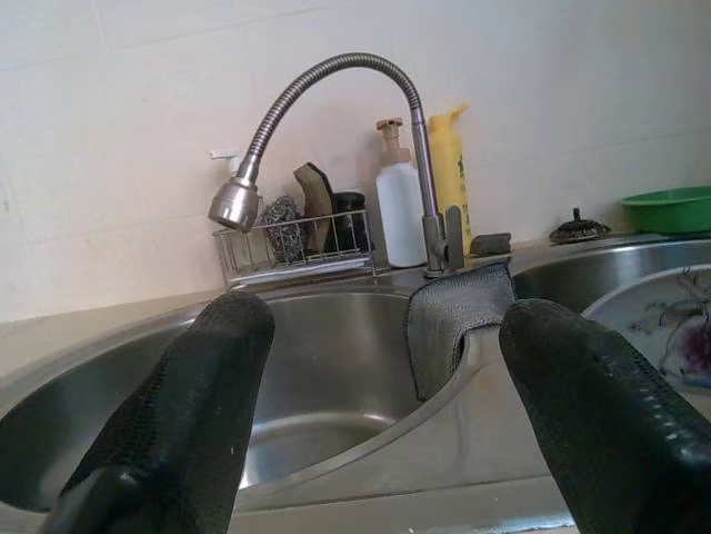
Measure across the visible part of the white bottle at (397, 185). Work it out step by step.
Actual size ≈ 19.2 cm
Opposite edges: (388, 119), (409, 266)
Apparent size = √((409 − 388)² + (266 − 119)²) = 148 px
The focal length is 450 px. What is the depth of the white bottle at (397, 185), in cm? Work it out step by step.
Depth = focal length × actual size / apparent size = 450 × 19.2 / 148 = 58.4 cm
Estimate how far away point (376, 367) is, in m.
0.531
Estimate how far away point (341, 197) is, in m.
0.604
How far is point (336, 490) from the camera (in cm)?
19.0
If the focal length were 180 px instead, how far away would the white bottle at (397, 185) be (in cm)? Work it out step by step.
Depth = focal length × actual size / apparent size = 180 × 19.2 / 148 = 23.4 cm
